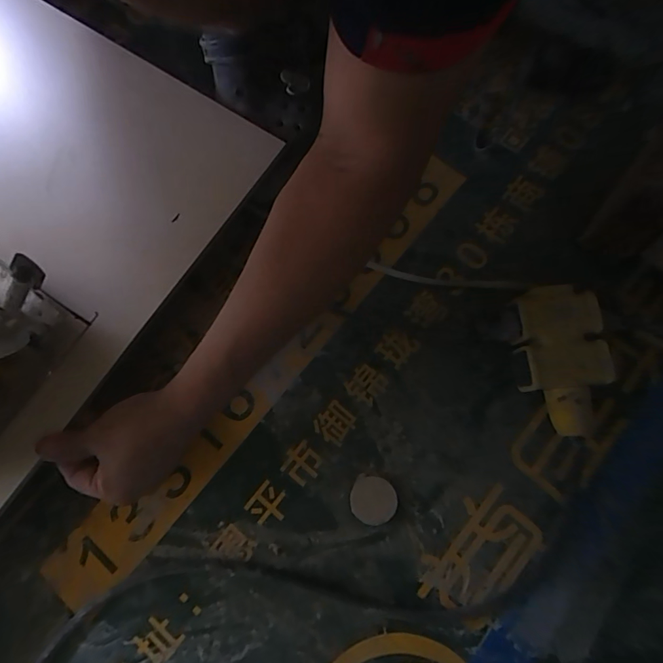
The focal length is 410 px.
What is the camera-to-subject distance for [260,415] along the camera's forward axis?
384 millimetres

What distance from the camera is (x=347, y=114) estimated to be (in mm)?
245

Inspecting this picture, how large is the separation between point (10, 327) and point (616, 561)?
52.6 centimetres

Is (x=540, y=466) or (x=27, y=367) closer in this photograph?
(x=27, y=367)

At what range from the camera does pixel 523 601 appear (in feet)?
1.14

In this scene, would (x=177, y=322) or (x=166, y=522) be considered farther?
(x=177, y=322)

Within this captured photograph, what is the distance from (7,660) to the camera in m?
0.35

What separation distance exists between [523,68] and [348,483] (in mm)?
469

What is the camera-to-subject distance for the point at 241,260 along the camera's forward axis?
0.41m

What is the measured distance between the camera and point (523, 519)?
357 mm

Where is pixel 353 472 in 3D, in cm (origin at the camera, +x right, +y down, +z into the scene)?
(2.0, 12.9, 37.1)

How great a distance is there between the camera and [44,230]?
0.37 metres

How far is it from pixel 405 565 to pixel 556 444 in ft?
0.56

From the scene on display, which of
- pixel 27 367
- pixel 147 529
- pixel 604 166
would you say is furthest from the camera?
pixel 604 166

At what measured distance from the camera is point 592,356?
35.7 centimetres

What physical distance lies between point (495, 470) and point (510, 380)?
0.08 m

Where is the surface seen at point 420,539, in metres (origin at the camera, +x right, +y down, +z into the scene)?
(0.079, 0.184, 0.359)

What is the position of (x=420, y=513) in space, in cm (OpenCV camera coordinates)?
(8.0, 16.3, 36.2)

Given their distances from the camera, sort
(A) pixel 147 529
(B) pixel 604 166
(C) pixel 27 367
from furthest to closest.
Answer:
1. (B) pixel 604 166
2. (A) pixel 147 529
3. (C) pixel 27 367

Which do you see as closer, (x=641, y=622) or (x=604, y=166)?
(x=641, y=622)

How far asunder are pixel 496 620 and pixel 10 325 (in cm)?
44.9

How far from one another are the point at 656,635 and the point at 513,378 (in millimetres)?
235

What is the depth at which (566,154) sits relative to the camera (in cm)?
43.9
